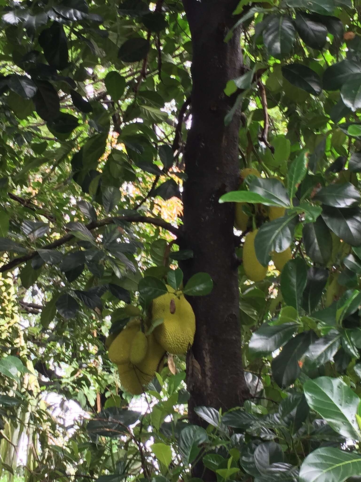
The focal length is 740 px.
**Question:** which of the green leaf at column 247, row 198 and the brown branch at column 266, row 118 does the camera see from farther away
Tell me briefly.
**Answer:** The brown branch is deeper.

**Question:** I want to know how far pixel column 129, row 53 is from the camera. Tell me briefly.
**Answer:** Maybe 3.00 metres.

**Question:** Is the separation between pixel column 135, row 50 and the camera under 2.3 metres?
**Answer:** No.

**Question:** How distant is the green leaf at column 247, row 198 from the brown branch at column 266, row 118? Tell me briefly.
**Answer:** Best guess: 1.13 metres.

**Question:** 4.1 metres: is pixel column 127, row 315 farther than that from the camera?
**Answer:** No.

